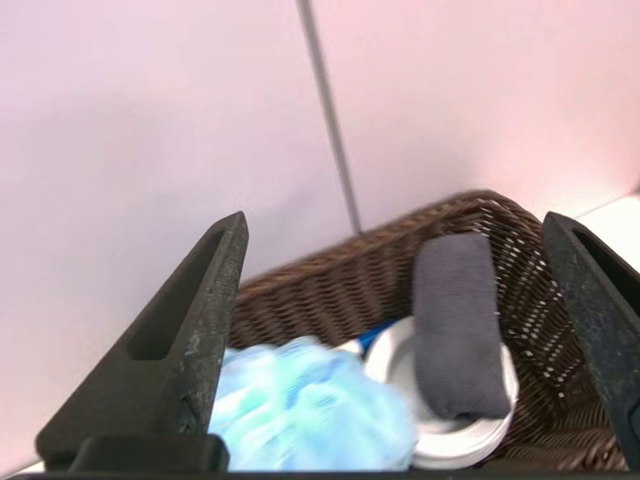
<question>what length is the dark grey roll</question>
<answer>Approx. 12.0 centimetres</answer>
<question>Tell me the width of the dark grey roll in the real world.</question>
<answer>Approx. 5.5 centimetres</answer>
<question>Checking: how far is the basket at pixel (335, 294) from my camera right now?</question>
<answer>Approx. 34.3 centimetres</answer>
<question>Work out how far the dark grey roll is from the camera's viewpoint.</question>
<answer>Approx. 27.7 centimetres</answer>
